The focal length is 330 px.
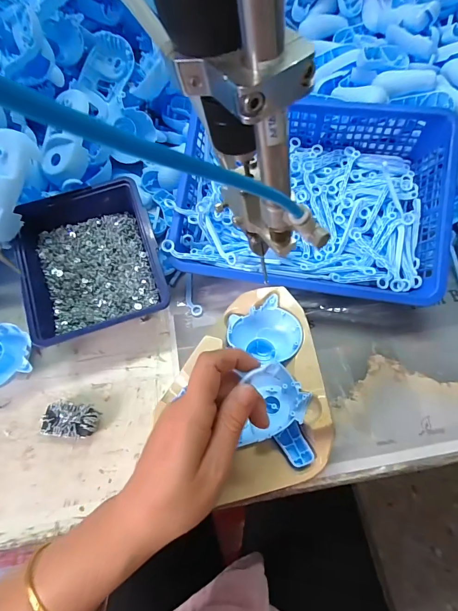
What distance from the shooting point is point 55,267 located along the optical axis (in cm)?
37.6

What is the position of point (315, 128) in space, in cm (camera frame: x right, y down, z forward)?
(10.3, -21.1, 39.4)

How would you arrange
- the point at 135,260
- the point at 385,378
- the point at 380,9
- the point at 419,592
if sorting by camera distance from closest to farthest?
the point at 385,378, the point at 135,260, the point at 380,9, the point at 419,592

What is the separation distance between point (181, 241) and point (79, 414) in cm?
21.1

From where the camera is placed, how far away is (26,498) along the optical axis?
320 millimetres

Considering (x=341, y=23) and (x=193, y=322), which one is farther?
(x=341, y=23)

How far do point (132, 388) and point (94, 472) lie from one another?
0.086 meters

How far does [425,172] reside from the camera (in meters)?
0.385

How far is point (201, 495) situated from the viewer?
0.665ft

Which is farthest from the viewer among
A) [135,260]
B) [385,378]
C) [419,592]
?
[419,592]

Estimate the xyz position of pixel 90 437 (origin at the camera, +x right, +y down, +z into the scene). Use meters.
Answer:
(-0.141, 0.135, 0.337)

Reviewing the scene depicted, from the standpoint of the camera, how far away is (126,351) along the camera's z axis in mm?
375

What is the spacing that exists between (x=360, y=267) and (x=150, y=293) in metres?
0.240

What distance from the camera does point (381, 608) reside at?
0.379m

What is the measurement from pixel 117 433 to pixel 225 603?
192 mm

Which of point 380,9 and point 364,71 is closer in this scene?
point 364,71

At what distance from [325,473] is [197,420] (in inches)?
6.99

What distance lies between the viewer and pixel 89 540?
0.714 feet

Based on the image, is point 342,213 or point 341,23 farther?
point 341,23

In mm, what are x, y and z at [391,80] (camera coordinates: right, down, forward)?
(188, -260, 383)

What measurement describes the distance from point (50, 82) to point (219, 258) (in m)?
0.310

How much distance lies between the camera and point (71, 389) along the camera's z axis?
365 millimetres

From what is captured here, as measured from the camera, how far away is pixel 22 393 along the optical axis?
361mm
